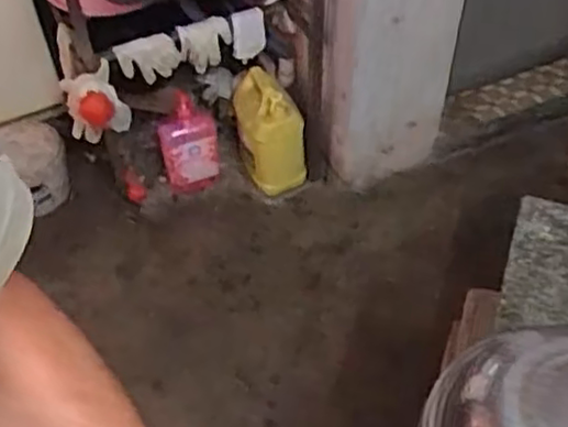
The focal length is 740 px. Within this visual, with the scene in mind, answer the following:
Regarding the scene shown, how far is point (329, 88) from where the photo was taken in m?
1.770

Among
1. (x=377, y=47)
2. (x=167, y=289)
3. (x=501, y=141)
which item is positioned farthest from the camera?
(x=501, y=141)

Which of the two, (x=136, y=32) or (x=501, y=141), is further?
(x=501, y=141)

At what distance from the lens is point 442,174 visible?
6.696 feet

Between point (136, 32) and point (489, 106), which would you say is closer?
point (136, 32)

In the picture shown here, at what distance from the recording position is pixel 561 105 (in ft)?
6.688

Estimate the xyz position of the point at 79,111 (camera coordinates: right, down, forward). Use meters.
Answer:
(-0.431, -0.214, 1.582)

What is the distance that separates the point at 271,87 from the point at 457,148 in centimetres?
60.9

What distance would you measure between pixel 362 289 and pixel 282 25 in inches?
26.37

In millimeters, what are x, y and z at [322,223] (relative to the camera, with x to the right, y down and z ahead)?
(99, 27, 1902)

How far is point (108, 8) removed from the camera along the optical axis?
161.4cm

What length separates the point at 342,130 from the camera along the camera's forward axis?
179.8 centimetres

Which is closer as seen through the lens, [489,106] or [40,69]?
[40,69]

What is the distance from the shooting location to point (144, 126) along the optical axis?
2090mm

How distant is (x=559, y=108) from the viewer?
204.7 cm

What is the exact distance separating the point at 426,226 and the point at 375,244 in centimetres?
14.4

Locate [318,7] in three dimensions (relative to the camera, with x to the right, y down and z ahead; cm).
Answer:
(7.7, -46.2, 166.6)

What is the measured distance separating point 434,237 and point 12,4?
1.157 m

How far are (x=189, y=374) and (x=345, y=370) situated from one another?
1.123ft

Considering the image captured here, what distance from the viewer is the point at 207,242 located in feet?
6.203

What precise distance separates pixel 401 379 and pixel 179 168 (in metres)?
0.792

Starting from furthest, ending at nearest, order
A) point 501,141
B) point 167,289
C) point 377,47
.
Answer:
point 501,141 > point 167,289 > point 377,47

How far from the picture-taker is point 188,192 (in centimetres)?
195.7
